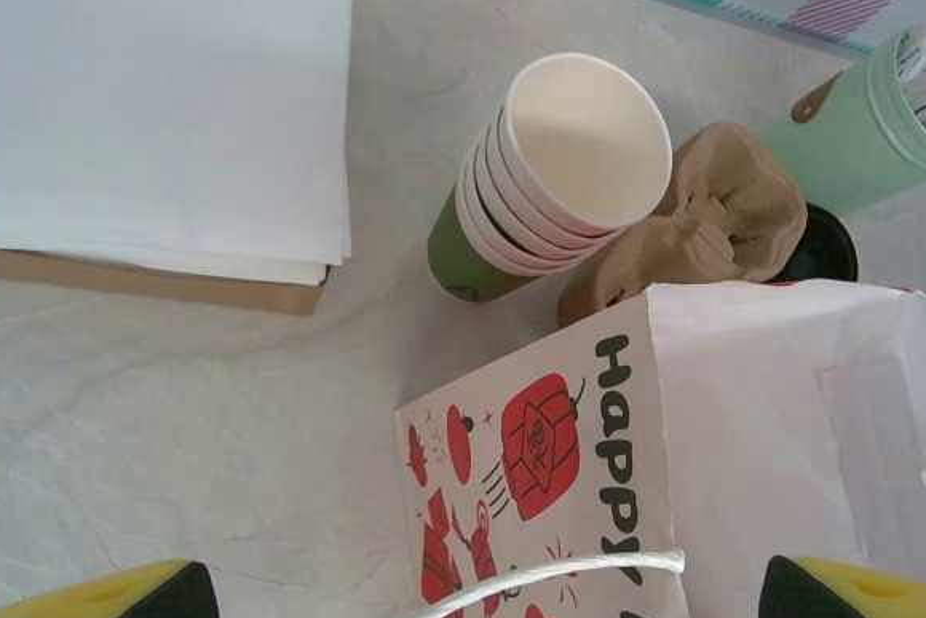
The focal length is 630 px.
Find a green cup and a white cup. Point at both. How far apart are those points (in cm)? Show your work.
Green cup: at (851, 141), depth ≈ 45.7 cm
White cup: at (585, 144), depth ≈ 32.8 cm
Difference across the image ≈ 22.3 cm
Depth difference = 45.7 − 32.8 = 12.9 cm
Distance = √(difference across the image² + depth difference²) = √(22.3² + 12.9²) = 25.8 cm
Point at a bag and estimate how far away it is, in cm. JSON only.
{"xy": [636, 425], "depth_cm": 16.4}
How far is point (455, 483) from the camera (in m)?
0.298
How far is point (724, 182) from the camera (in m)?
0.470
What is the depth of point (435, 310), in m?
0.426
